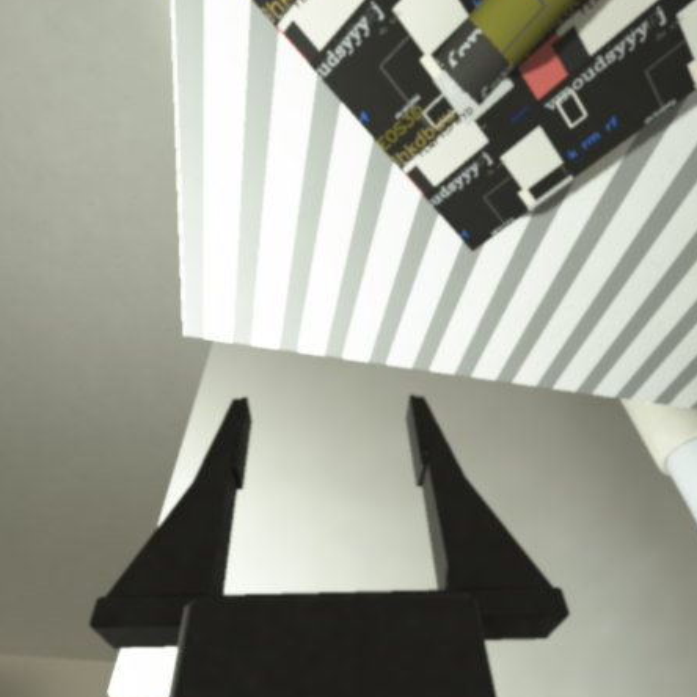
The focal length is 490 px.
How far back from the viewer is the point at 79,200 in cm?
122.8

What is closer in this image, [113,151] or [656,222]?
[656,222]

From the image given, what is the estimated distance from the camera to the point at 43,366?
159.8 cm

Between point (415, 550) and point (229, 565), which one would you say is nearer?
point (229, 565)

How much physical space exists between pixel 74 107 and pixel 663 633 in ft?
4.53

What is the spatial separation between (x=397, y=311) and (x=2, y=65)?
113.2 centimetres

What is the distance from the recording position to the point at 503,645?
1.536 feet

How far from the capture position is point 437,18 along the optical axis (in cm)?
25.7

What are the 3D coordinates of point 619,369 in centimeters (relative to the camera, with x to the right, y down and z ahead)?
(25.7, 2.1, 46.9)

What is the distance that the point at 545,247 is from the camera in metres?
0.38

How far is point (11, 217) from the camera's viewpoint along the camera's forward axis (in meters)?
1.26

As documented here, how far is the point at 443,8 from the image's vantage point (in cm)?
25.4

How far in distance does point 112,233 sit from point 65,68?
0.38m

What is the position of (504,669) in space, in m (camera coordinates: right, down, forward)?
(0.148, 0.303, 0.452)

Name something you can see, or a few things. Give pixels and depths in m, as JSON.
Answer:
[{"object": "book", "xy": [550, 102], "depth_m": 0.283}, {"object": "battery", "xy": [510, 19], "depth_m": 0.230}]

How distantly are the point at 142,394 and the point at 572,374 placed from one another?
1.54 m

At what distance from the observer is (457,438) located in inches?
26.03

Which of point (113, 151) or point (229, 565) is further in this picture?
point (113, 151)
